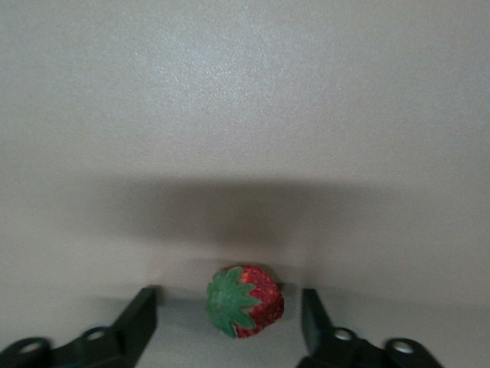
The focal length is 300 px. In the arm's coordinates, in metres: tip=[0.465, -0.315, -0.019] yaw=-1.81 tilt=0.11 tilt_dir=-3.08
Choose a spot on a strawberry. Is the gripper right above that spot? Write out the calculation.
Strawberry: at (245, 301)
Spot straight below the gripper: (228, 299)
Error right in the picture: about 0.009 m
Error up in the picture: about 0.019 m
Picture right, in the arm's axes = (cos(yaw), sin(yaw)) = (cos(-1.81), sin(-1.81)) = (-0.237, -0.972)
Picture up, in the arm's axes = (-sin(yaw), cos(yaw)) = (0.972, -0.237)
Move = error right * picture right + error up * picture up = 0.009 * (-0.237, -0.972) + 0.019 * (0.972, -0.237) = (0.016, -0.013) m
New position = tip + move = (0.465, -0.315) + (0.016, -0.013) = (0.481, -0.328) m
Distance to move = sqrt(0.016^2 + (-0.013)^2) = 0.021 m
Lined up (within 0.02 m)? 0.021 >= 0.02, so no
